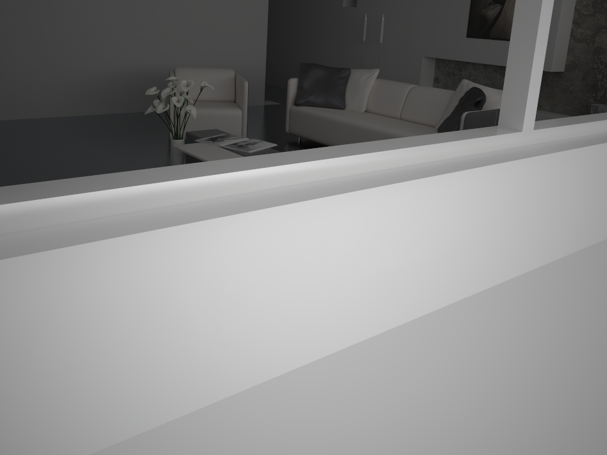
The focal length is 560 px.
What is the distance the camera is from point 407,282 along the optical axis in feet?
8.32

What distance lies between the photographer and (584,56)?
604cm

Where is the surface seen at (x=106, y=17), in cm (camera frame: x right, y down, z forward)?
(-233, -246, 641)

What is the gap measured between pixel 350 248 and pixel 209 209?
101cm

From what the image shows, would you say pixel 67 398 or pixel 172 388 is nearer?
pixel 67 398

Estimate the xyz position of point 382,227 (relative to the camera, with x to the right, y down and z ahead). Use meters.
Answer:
(0.32, 0.00, 2.32)

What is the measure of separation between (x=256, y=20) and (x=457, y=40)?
2.76 m

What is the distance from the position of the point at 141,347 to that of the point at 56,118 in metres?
5.43

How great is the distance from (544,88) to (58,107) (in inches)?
224

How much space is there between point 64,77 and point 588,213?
5.60 meters

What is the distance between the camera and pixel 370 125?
201 inches

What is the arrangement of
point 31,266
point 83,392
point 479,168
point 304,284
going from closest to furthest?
point 31,266, point 83,392, point 304,284, point 479,168

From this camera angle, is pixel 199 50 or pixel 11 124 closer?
pixel 11 124

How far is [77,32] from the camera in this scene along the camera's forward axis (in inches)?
247

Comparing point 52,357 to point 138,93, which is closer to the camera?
point 52,357

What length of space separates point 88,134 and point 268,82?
17.2ft

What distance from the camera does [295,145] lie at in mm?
5797

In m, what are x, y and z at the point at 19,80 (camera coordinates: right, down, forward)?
(-3.14, -1.62, 6.10)

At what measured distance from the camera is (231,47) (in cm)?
753

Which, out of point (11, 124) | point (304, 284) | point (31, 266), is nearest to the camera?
point (31, 266)

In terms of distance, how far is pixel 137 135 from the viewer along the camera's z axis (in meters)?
5.82

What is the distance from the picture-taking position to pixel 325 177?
1.60m

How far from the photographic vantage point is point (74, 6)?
616 centimetres
